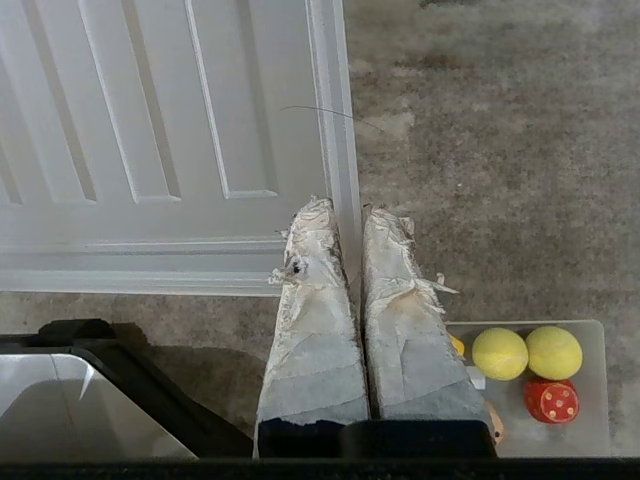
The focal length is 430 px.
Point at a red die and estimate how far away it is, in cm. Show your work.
Position in the image: (551, 395)
Edge pixels: (551, 381), (551, 423)
Apparent span = 423 - 381 = 42 px
Real span ≈ 5.3 cm
Depth = focal length * real span / apparent span = 430 * 5.3 / 42 = 54.3 cm
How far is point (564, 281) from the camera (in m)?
0.595
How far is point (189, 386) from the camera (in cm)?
61.7
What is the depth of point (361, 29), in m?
0.635
